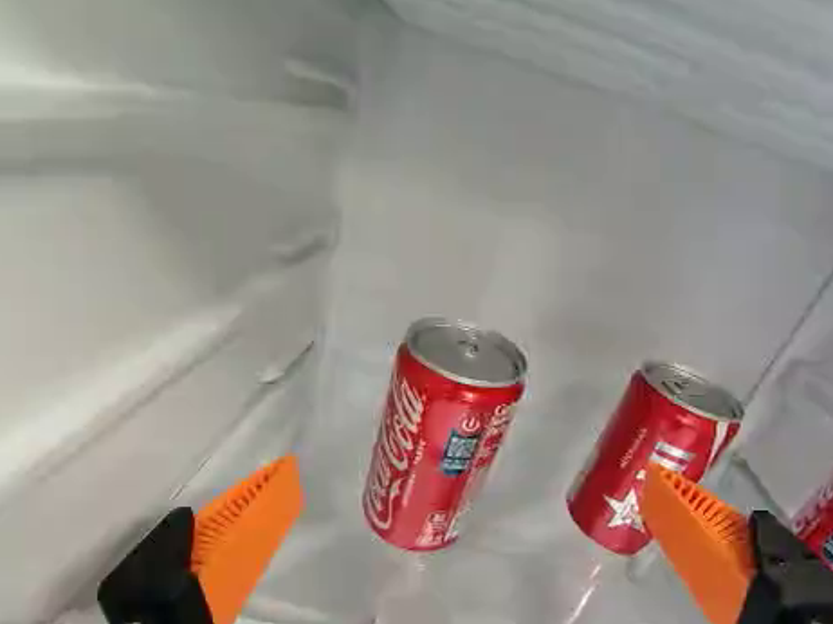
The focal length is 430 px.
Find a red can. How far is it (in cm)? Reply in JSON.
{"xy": [460, 374], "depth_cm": 16.9}
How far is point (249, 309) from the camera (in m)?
0.219
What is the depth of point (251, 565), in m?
0.140
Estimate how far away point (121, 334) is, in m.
0.139
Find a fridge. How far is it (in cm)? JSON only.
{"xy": [195, 157], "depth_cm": 14.9}
